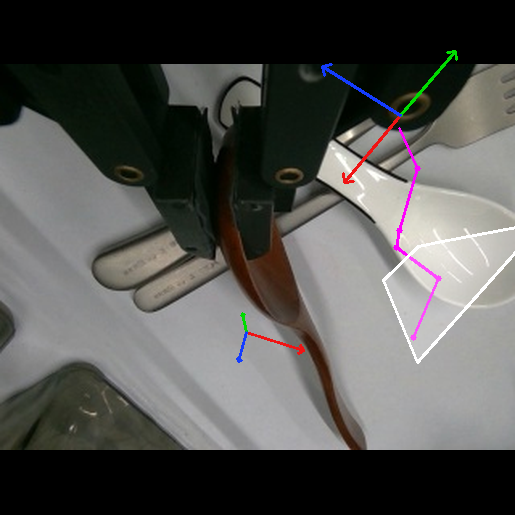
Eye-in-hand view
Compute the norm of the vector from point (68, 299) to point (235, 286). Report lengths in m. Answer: Roughly 0.066 m
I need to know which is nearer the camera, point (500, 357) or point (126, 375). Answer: Point (126, 375)
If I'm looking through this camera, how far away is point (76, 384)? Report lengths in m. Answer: Roughly 0.141 m
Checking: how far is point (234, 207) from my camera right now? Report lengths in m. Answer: Roughly 0.076 m
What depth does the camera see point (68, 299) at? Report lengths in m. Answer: Roughly 0.138 m
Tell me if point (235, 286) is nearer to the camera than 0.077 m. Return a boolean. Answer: False
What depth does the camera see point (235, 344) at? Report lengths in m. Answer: Roughly 0.159 m
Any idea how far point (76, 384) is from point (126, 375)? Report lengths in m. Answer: Roughly 0.022 m
